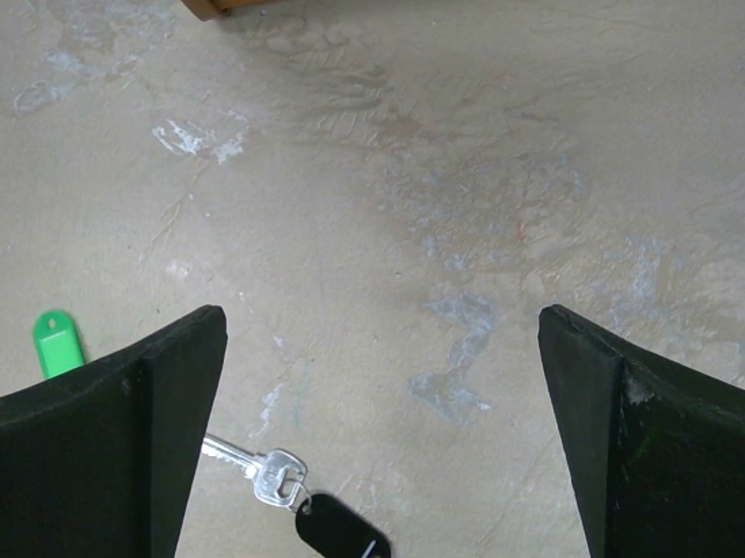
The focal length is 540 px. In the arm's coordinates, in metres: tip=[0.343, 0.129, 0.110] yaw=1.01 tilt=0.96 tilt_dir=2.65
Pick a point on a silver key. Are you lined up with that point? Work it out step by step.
Silver key: at (277, 474)
Spot straight below the gripper: (403, 308)
Error right in the image ~ -0.059 m
Error up in the image ~ -0.079 m
Image right, in the arm's axes = (cos(yaw), sin(yaw)) = (cos(1.01), sin(1.01)) = (0.532, 0.847)
Image up, in the arm's axes = (-sin(yaw), cos(yaw)) = (-0.847, 0.532)
Move = error right * image right + error up * image up = -0.059 * (0.532, 0.847) + (-0.079) * (-0.847, 0.532) = (0.036, -0.092) m
New position = tip + move = (0.343, 0.129) + (0.036, -0.092) = (0.379, 0.037) m
Length of the move = sqrt(0.036**2 + (-0.092)**2) = 0.099 m
Lined up (within 0.02 m)? 0.099 >= 0.02, so no
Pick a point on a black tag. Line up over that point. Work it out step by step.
Black tag: at (329, 526)
Spot straight below the gripper: (403, 308)
Error right in the image ~ -0.035 m
Error up in the image ~ -0.101 m
Image right, in the arm's axes = (cos(yaw), sin(yaw)) = (cos(1.01), sin(1.01)) = (0.532, 0.847)
Image up, in the arm's axes = (-sin(yaw), cos(yaw)) = (-0.847, 0.532)
Move = error right * image right + error up * image up = -0.035 * (0.532, 0.847) + (-0.101) * (-0.847, 0.532) = (0.067, -0.083) m
New position = tip + move = (0.343, 0.129) + (0.067, -0.083) = (0.410, 0.046) m
Length of the move = sqrt(0.067**2 + (-0.083)**2) = 0.107 m
Lined up already (within 0.02 m)? 0.107 >= 0.02, so no
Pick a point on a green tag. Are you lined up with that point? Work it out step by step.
Green tag: at (54, 334)
Spot straight below the gripper: (403, 308)
Error right in the image ~ -0.170 m
Error up in the image ~ -0.013 m
Image right, in the arm's axes = (cos(yaw), sin(yaw)) = (cos(1.01), sin(1.01)) = (0.532, 0.847)
Image up, in the arm's axes = (-sin(yaw), cos(yaw)) = (-0.847, 0.532)
Move = error right * image right + error up * image up = -0.170 * (0.532, 0.847) + (-0.013) * (-0.847, 0.532) = (-0.079, -0.151) m
New position = tip + move = (0.343, 0.129) + (-0.079, -0.151) = (0.264, -0.022) m
Length of the move = sqrt((-0.079)**2 + (-0.151)**2) = 0.170 m
Lined up (within 0.02 m)? 0.170 >= 0.02, so no
